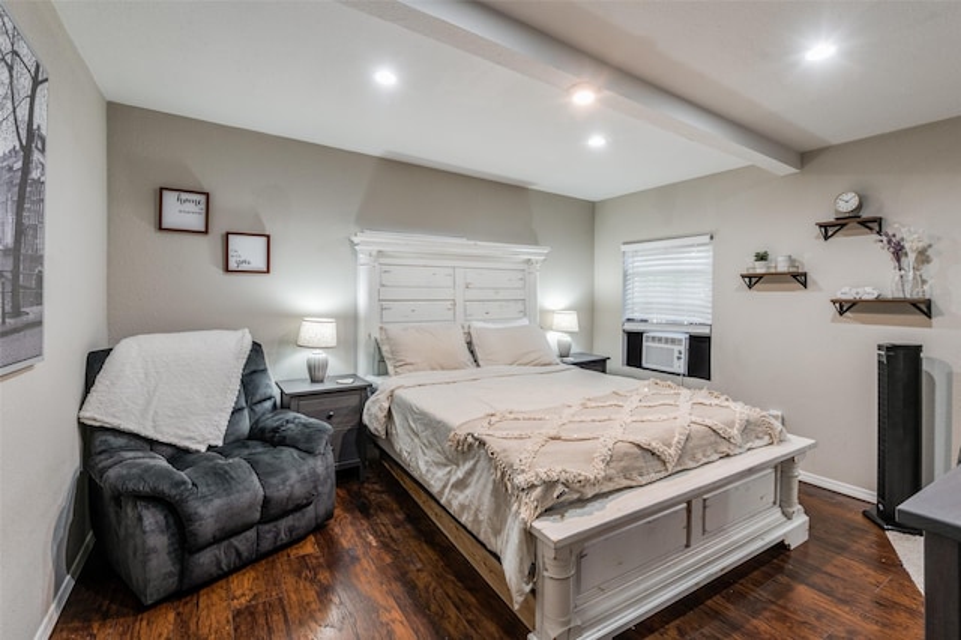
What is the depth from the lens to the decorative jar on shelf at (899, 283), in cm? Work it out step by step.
Opposite edges: (900, 269), (900, 297)
Real span parallel to the image plane ~ 17.2 cm
Span in the image = 297 - 269 = 28 px
Focal length ~ 450 px
Depth = focal length * real span / span in the image = 450 * 17.2 / 28 = 276.4 cm
